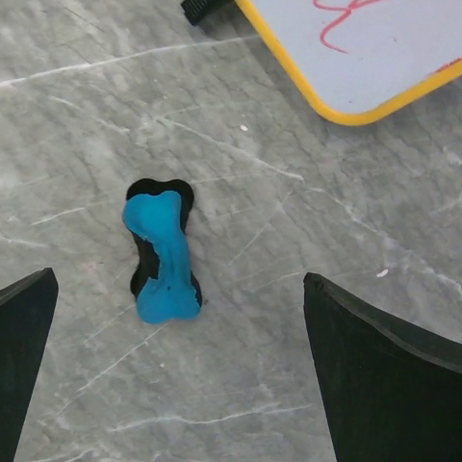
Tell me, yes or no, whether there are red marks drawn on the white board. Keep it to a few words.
Yes, there are.
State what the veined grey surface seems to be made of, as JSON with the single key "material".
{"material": "marble"}
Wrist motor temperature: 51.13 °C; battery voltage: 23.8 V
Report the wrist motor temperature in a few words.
It is 51.13 °C.
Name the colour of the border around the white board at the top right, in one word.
Yellow
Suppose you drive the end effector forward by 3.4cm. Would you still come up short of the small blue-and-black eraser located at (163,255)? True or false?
true
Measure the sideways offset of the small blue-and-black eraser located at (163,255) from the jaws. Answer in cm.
1.1cm to the left
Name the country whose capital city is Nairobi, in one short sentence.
Nairobi is the capital of Kenya.
